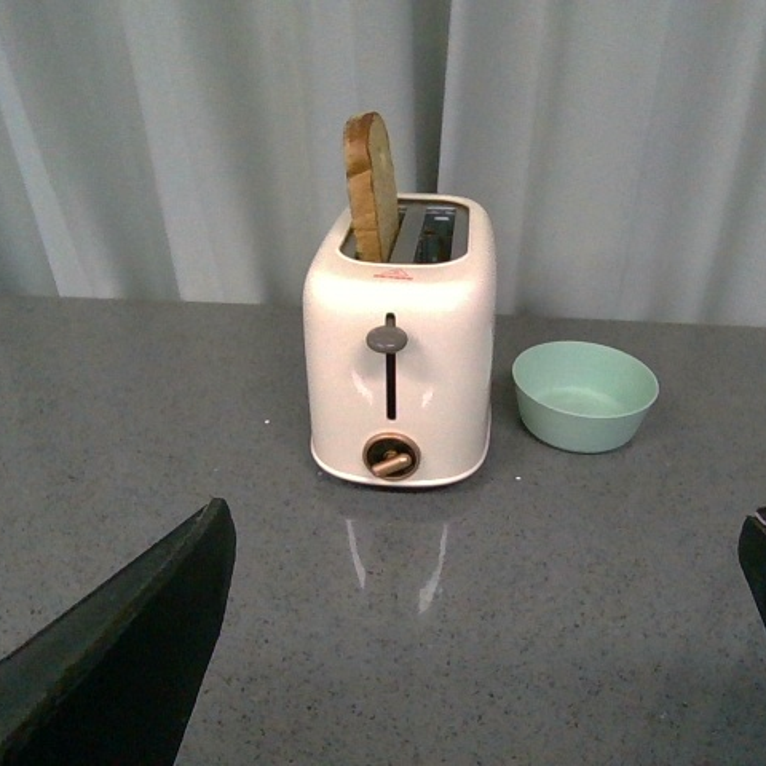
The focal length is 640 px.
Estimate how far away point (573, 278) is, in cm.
70.9
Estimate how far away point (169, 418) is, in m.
0.540
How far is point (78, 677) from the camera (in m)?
0.064
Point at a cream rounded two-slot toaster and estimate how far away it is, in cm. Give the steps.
Position in the image: (399, 331)
Edge pixels: (305, 341), (492, 341)
Size in pixels = 492 − 305 = 187 px
True size ≈ 12.0 cm
Depth = focal length × true size / size in pixels = 640 × 12.0 / 187 = 41.1 cm
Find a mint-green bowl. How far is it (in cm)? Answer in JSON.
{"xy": [588, 394], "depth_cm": 57.0}
